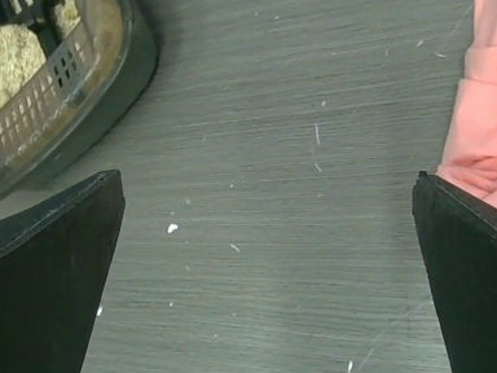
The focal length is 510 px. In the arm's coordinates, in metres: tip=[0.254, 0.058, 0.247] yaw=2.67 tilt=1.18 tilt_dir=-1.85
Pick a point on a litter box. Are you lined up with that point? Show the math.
Litter box: pixel (87, 83)
Spot straight below the gripper: (414, 226)
Error right in the image ~ -0.242 m
Error up in the image ~ 0.119 m
Image right, in the arm's axes = (cos(yaw), sin(yaw)) = (cos(2.67), sin(2.67)) = (-0.891, 0.454)
Image up, in the arm's axes = (-sin(yaw), cos(yaw)) = (-0.454, -0.891)
Move = error right * image right + error up * image up = -0.242 * (-0.891, 0.454) + 0.119 * (-0.454, -0.891) = (0.162, -0.216) m
Target = tip + move = (0.254, 0.058) + (0.162, -0.216) = (0.416, -0.158) m
Distance to move = sqrt(0.162**2 + (-0.216)**2) = 0.270 m
Lined up (within 0.02 m)? 0.270 >= 0.02, so no
